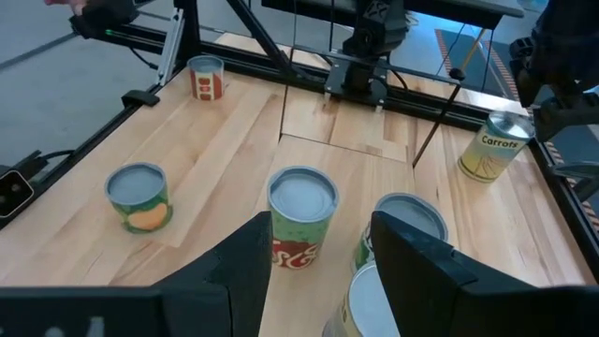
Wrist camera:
1. Checking: how far is the yellow side label at pixel (491, 145) from my camera right now? No need to be exact.
47 cm, roughly.
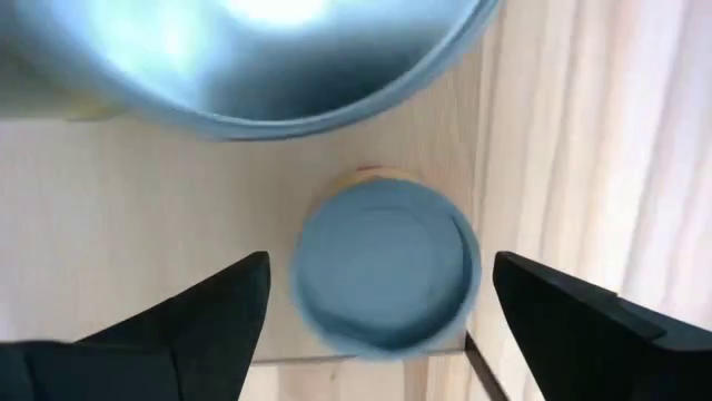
2. Checking: how far is pixel (219, 296) from my camera right now? No need to be exact.
7 cm, roughly.
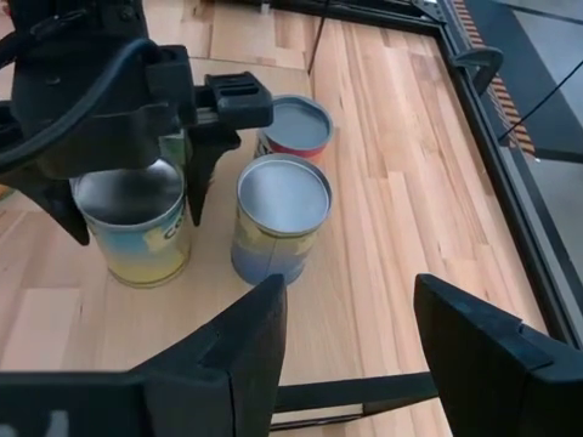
3. Checking: how far is the pale-lidded can at pixel (282, 219) from my camera right now? No need to be exact.
27 cm, roughly.
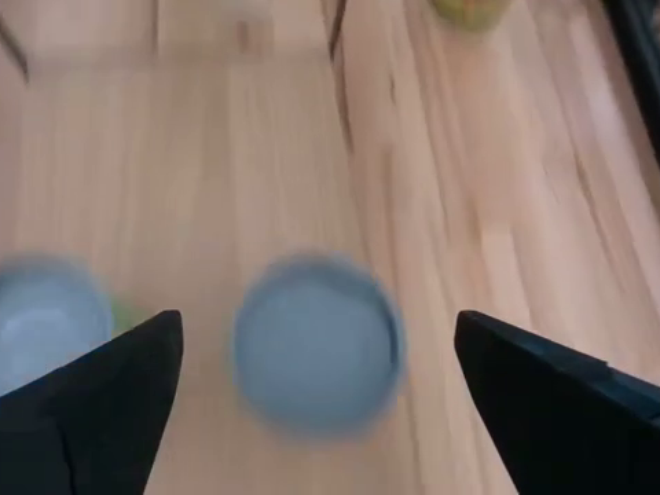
4. Checking: how far is pixel (87, 107) from my camera right now? No need to be exact.
31 cm, roughly.
